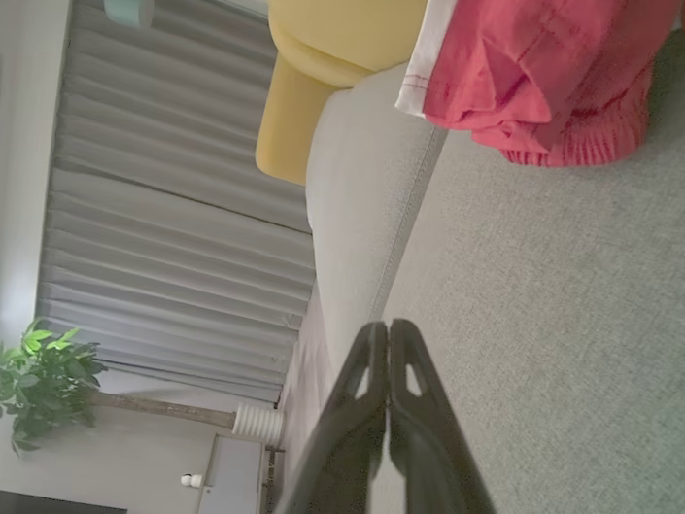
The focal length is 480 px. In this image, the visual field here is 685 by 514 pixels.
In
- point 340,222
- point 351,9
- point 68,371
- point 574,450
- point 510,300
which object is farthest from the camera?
point 68,371

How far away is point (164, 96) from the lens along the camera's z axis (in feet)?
11.703

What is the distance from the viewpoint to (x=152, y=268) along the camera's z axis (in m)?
3.868

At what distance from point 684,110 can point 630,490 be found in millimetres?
130

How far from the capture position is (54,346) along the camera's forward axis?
340.7 cm

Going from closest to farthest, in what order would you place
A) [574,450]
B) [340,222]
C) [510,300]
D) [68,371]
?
[574,450] → [510,300] → [340,222] → [68,371]

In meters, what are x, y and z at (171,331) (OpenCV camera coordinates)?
(-1.396, 0.621, 4.020)

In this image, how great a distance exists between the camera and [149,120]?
3597 millimetres

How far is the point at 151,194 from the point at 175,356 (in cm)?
133.5

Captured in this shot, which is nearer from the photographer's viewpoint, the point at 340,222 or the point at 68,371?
the point at 340,222

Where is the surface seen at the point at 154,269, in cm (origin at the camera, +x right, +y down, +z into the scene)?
(-146.0, 10.7, 386.9)

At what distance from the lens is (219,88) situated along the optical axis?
3589 mm

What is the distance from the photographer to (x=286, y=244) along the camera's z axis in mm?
3963

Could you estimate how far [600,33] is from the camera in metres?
0.135

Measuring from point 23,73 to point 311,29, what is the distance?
3.048 meters

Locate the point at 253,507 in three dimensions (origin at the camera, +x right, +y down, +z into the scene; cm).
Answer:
(-52.7, 147.1, 274.3)

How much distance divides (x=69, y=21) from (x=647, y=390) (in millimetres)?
4070

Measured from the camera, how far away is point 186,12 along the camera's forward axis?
343.2 cm

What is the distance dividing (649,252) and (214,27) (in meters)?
3.788

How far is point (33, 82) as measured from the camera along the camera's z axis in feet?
11.275

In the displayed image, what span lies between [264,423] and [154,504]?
0.910m

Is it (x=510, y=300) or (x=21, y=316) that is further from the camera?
(x=21, y=316)

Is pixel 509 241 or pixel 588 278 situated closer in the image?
pixel 588 278
